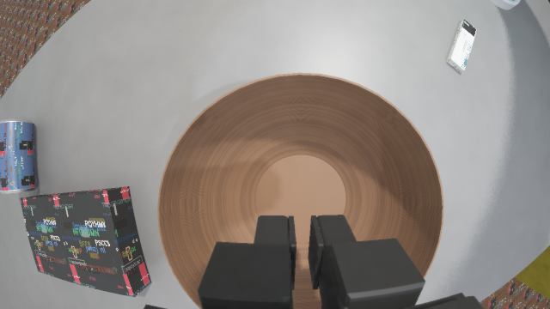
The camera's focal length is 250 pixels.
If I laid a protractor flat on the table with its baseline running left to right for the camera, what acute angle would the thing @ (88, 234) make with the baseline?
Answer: around 8 degrees
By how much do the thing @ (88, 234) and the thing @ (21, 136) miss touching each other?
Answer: around 0.4 in
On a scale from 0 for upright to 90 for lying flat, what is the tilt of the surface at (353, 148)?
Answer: around 42 degrees
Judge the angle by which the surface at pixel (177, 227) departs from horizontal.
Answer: around 85 degrees
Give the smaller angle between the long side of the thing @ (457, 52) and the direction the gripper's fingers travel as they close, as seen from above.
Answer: around 59 degrees
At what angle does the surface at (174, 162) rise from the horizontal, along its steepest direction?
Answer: around 88 degrees
